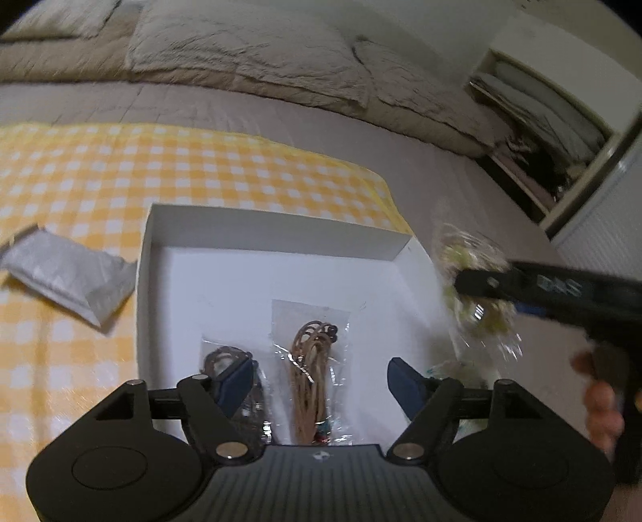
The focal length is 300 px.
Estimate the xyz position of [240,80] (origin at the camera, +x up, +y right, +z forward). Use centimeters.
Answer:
(53.2, -19.9, 58.9)

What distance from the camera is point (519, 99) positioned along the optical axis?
0.904 meters

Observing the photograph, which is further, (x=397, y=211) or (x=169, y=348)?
(x=397, y=211)

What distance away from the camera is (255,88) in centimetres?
62.2

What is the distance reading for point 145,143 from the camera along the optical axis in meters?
0.334

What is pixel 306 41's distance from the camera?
0.644 metres

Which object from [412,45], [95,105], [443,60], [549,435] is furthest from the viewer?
[443,60]

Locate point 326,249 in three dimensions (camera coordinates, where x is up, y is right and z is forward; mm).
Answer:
(50, 6, 339)

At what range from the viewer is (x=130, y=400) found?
81mm

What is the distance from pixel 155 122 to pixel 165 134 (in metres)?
0.058

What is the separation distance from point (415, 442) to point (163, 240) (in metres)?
0.263

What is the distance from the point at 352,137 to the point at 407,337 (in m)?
0.568

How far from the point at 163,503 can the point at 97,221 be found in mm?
303

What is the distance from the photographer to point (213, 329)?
228 mm

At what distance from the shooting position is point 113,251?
22.9 centimetres

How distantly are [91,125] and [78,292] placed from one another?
34.3 cm

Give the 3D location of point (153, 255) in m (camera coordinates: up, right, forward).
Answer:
(0.034, -0.152, 0.240)

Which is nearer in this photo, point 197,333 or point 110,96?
point 197,333

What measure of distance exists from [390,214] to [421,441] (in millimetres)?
479

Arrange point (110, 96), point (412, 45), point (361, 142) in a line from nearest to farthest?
point (110, 96), point (361, 142), point (412, 45)

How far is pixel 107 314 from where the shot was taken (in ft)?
0.607

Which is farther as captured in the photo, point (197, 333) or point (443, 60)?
point (443, 60)

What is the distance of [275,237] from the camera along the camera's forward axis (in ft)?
0.981
